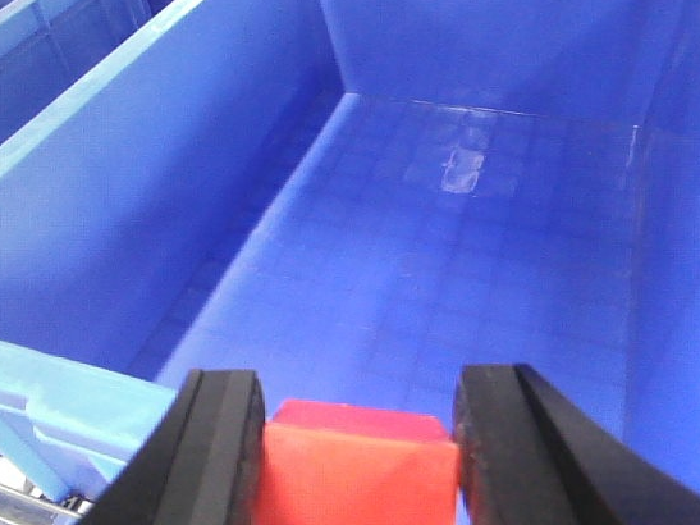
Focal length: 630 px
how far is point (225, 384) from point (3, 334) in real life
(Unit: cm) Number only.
26.7

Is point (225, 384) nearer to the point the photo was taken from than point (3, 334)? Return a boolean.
True

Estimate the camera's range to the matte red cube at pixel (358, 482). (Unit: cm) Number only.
10.2

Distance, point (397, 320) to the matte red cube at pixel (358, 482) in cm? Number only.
33.4

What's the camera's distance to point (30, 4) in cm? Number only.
45.4

